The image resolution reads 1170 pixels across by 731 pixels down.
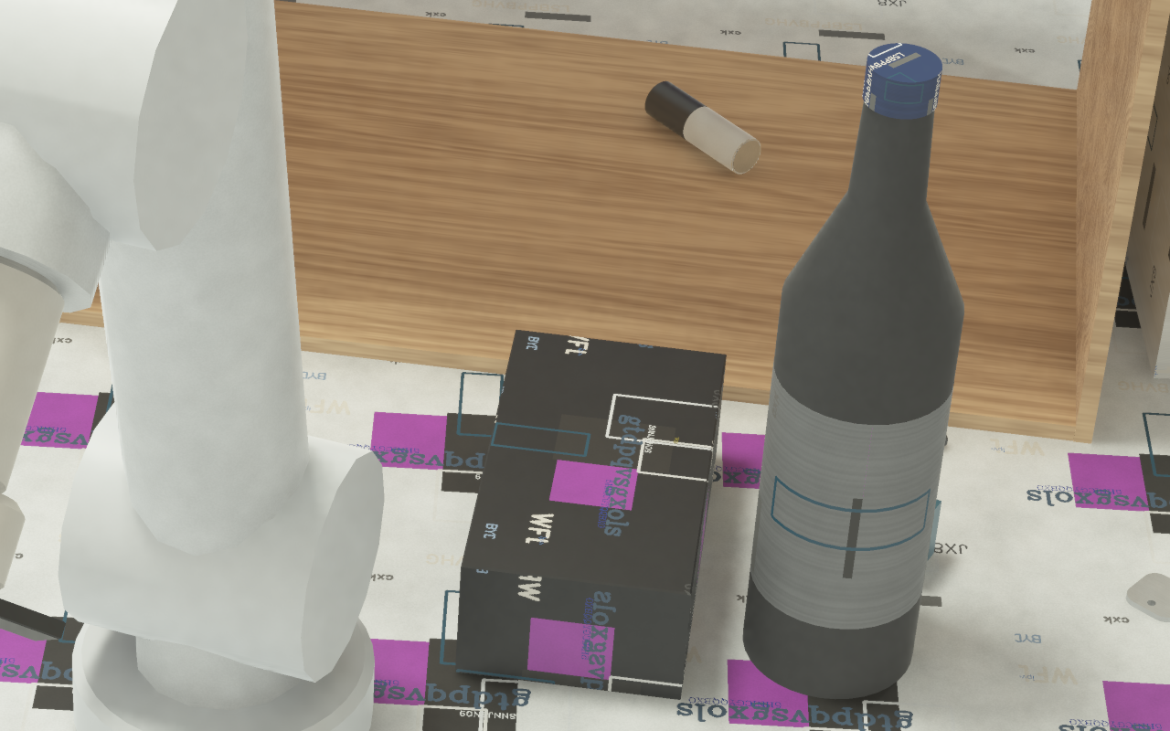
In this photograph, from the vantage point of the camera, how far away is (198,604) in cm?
143.4

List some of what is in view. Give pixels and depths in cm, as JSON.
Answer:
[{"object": "box", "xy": [591, 515], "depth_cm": 156.1}]

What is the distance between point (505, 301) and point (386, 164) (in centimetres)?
13.5

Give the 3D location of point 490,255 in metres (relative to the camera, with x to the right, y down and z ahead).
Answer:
(-0.048, -0.056, 1.811)

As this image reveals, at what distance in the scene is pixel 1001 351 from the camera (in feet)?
5.81

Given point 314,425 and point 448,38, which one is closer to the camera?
point 314,425

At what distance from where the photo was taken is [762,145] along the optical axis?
1.91 metres

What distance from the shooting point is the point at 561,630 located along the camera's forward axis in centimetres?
154.2

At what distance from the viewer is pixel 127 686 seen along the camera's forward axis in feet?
4.89

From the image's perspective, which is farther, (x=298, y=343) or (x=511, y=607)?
(x=511, y=607)

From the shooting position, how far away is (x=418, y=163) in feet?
6.15

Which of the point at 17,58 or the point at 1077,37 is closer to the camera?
the point at 17,58

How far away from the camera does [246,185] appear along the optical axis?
1.29 metres

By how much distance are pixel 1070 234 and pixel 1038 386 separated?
0.14 metres

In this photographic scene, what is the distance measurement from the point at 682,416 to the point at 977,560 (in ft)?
0.51

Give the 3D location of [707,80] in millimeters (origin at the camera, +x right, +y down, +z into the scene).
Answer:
(67, -156, 1960)

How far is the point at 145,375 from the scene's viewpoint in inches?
53.52

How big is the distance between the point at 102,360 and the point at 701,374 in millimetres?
298
